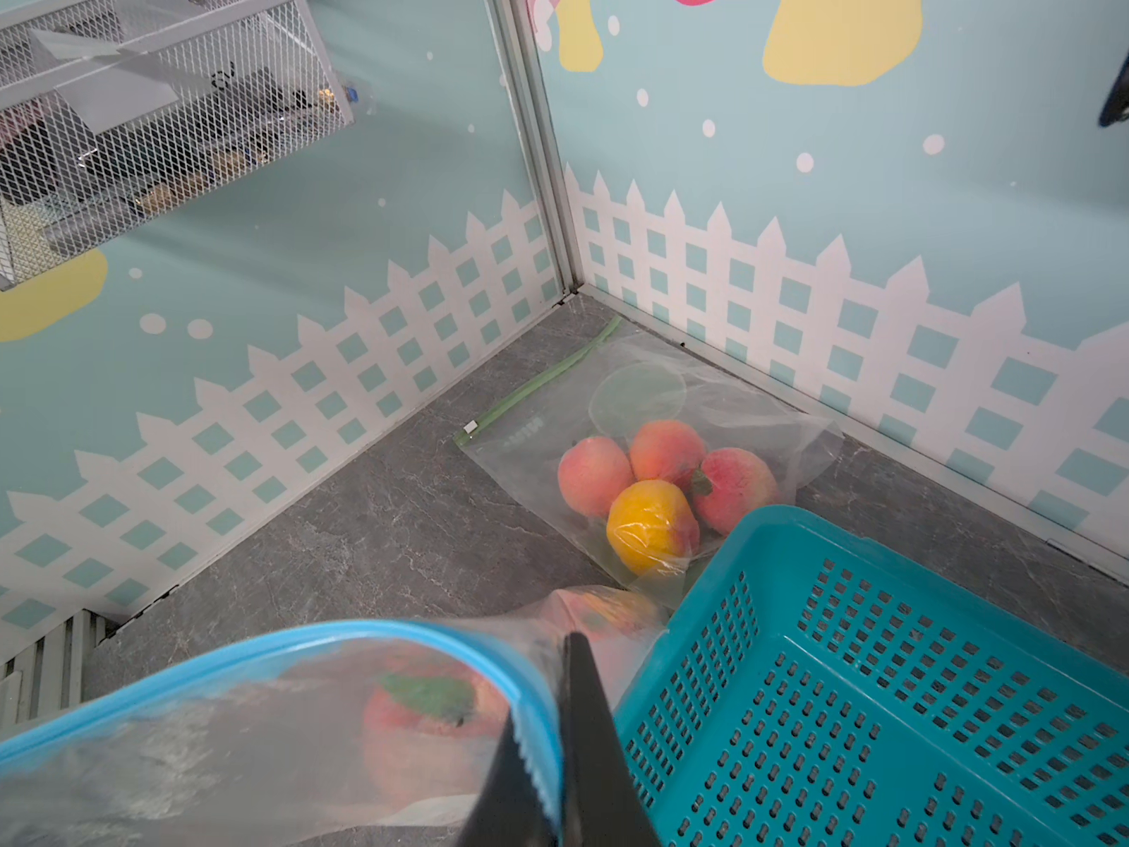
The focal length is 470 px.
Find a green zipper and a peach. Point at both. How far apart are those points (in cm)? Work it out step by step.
Green zipper: at (564, 365), depth ~ 60.8 cm
Peach: at (593, 469), depth ~ 43.0 cm
Gap across the image ~ 10.5 cm
Depth gap = 60.8 - 43.0 = 17.8 cm
Total distance = sqrt(gap across the image**2 + depth gap**2) = sqrt(10.5**2 + 17.8**2) = 20.7 cm
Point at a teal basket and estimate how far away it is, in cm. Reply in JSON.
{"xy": [842, 707], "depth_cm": 32.5}
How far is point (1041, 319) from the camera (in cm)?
33.0
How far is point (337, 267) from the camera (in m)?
0.549
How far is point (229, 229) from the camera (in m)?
0.469
